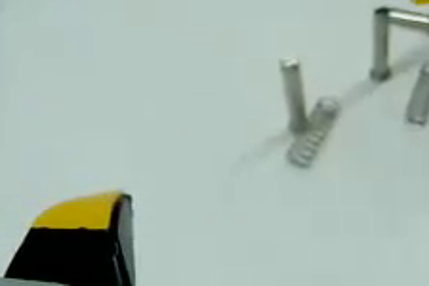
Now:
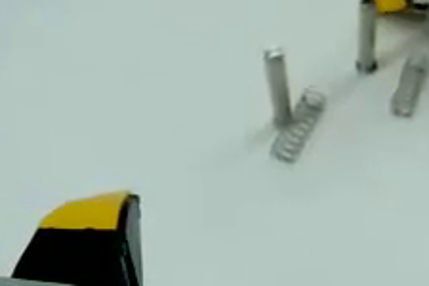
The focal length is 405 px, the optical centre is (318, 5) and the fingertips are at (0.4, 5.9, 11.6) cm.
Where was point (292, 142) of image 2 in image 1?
[308, 149]
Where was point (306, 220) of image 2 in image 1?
[319, 224]
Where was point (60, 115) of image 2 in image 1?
[75, 120]
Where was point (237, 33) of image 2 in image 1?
[251, 41]
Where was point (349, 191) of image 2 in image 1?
[362, 196]
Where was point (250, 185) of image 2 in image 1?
[263, 193]
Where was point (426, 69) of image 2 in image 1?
out of view
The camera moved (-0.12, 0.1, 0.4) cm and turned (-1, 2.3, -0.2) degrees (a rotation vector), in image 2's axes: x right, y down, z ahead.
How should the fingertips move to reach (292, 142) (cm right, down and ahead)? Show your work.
In image 1: (308, 149)
Lens distortion: small
Corrected for the turn = (308, 149) rotated by (1, -2.3, 0.2) degrees = (291, 141)
Parallax in x = 291 - 292 = -1 px, too small to triangulate
Depth ≈ 24.0 cm
Right of the camera ≈ -1.6 cm
Down from the camera ≈ 8.5 cm
From the fingertips = (right, down, depth) - fingertips = (-1.6, 8.5, 24.0) - (0.4, 5.9, 11.6) = (-2.0, 2.6, 12.4) cm
Is that point where the fingertips would close? no
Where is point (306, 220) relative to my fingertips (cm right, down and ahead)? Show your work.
In image 1: (319, 224)
Lens distortion: too large to triangulate
Depth ≈ 19.6 cm
Right of the camera ≈ -0.7 cm
Down from the camera ≈ 11.5 cm
From the fingertips = (right, down, depth) - fingertips = (-0.7, 11.5, 19.6) - (0.4, 5.9, 11.6) = (-1.1, 5.6, 8.0) cm
Is that point where the fingertips would close? no
